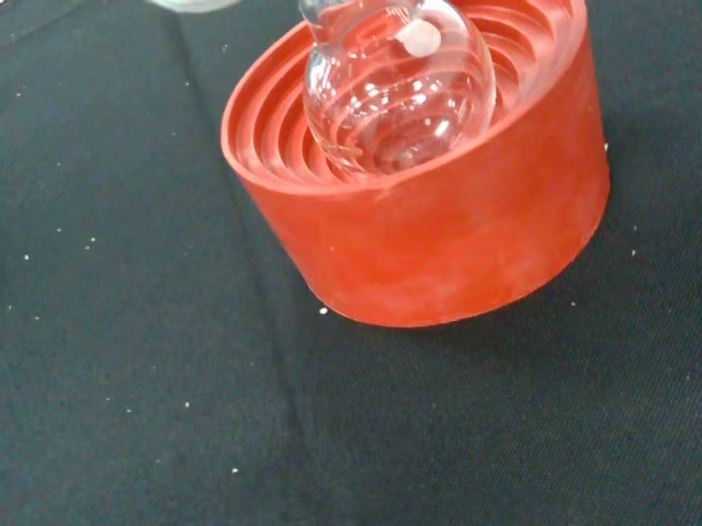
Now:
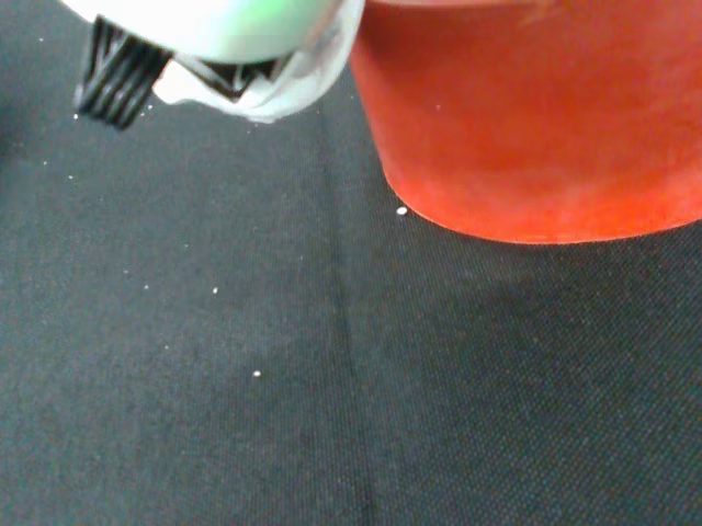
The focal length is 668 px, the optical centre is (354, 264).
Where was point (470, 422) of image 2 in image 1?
[398, 478]
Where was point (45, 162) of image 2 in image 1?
[10, 306]
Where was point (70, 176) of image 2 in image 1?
[37, 317]
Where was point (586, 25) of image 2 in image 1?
[418, 196]
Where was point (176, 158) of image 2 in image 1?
[128, 286]
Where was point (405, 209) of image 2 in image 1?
[325, 309]
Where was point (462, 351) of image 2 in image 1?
[385, 422]
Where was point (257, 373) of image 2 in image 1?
[235, 469]
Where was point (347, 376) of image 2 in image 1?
[304, 458]
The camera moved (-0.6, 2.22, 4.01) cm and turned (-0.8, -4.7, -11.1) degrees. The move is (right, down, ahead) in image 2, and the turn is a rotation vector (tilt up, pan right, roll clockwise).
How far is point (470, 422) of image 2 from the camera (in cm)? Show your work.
In image 1: (398, 478)
Lens distortion: small
Without the rotation = (398, 478) rotated by (0.8, 4.7, 11.1) degrees = (411, 479)
Shift in x = 411 - 470 = -59 px
Pixels from centre = 411 - 354 = 57 px
Depth = (focal length * move right - pixels from centre * move ahead) / shift = (668 * (-0.6) - 57 * 4.01) / (-59) = (-400.8 - 228.57) / (-59) = -629.37 / (-59) = 10.7 cm
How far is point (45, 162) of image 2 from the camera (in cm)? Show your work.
In image 1: (10, 306)
Lens distortion: small
Without the rotation = (10, 306) rotated by (0.8, 4.7, 11.1) degrees = (76, 236)
Shift in y = 236 - 162 = 74 px
Pixels from centre = 236 - 264 = -28 px
Depth = (focal length * move down - pixels from centre * move ahead) / shift = (668 * 2.22 - (-28) * 4.01) / 74 = (1482.96 - (-112.28)) / 74 = 1595.24 / 74 = 21.6 cm
